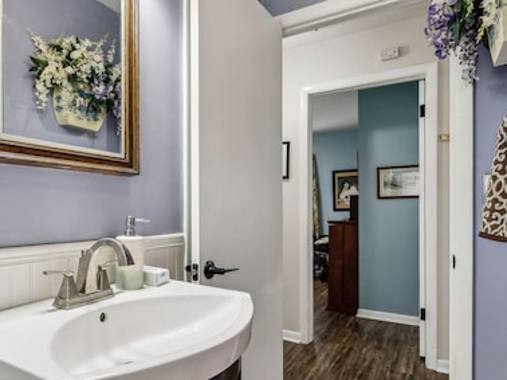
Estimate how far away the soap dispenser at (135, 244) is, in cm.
106.9
